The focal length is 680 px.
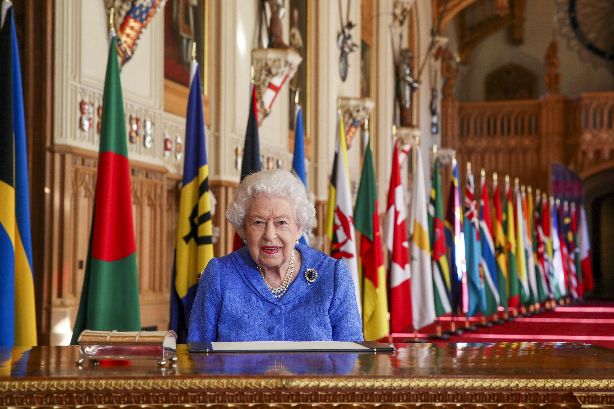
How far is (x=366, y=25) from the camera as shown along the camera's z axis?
13.6m

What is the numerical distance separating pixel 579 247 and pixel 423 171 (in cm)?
428

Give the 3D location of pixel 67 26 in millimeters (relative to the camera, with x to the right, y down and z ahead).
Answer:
(-1711, -1273, 4887)

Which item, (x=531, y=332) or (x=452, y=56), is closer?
(x=531, y=332)

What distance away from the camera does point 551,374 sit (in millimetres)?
1720

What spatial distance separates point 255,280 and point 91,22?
3386 mm

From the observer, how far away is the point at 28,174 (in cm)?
485

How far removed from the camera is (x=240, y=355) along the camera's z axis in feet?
6.47

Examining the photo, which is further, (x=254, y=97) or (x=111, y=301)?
(x=254, y=97)

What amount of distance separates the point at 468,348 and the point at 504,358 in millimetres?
185

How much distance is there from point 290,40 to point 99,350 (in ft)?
27.4

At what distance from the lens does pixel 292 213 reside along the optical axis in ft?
8.50

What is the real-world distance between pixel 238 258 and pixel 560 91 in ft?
62.9

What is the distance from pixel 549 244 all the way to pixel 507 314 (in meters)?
3.23

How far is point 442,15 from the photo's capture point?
52.6 feet

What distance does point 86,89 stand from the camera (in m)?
5.03

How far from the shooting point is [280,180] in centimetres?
255

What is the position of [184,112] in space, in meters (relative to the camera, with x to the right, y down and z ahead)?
(-1.26, -0.94, 7.02)

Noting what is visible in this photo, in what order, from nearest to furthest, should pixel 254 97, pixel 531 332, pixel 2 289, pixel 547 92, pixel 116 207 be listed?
1. pixel 2 289
2. pixel 116 207
3. pixel 254 97
4. pixel 531 332
5. pixel 547 92

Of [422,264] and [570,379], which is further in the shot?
[422,264]

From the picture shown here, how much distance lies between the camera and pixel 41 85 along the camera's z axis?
481 centimetres

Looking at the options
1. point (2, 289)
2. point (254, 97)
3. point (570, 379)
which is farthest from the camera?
point (254, 97)

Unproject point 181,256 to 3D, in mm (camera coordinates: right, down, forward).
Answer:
(-824, 344, 4504)
